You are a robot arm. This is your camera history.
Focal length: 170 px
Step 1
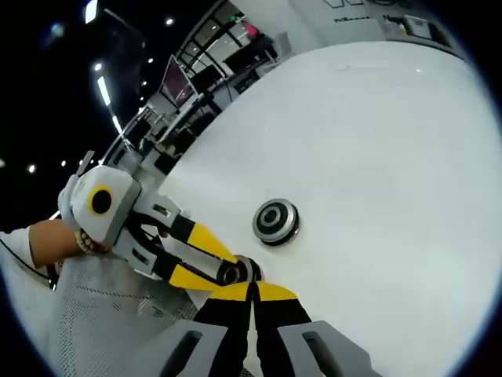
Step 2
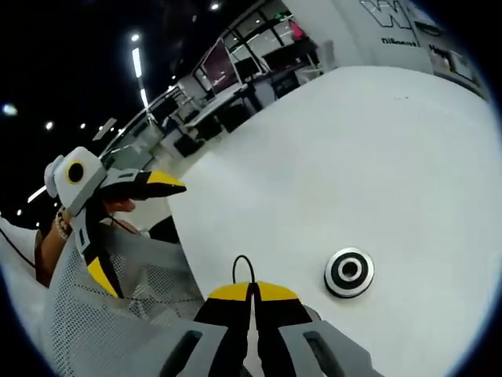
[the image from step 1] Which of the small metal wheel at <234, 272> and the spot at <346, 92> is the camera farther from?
The spot at <346, 92>
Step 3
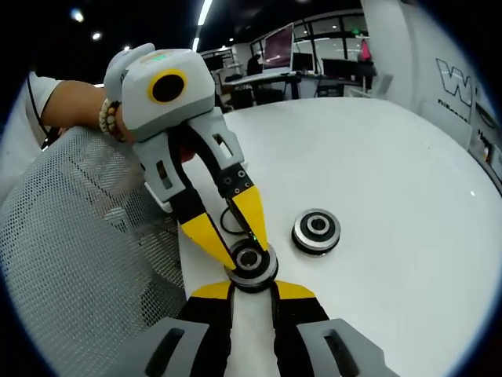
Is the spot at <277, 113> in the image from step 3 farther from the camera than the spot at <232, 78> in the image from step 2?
No
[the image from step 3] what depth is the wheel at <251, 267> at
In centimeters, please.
11.4 cm
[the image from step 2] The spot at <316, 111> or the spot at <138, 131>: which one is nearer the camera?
The spot at <316, 111>
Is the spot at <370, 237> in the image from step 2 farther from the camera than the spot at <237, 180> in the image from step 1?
No
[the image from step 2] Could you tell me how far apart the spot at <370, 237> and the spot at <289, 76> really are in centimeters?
207.5 cm
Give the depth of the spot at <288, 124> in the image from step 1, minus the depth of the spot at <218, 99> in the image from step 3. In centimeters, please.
-270.9 cm
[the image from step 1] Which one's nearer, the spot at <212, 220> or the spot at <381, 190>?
The spot at <381, 190>
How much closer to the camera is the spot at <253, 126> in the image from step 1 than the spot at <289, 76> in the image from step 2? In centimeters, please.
122.0 cm
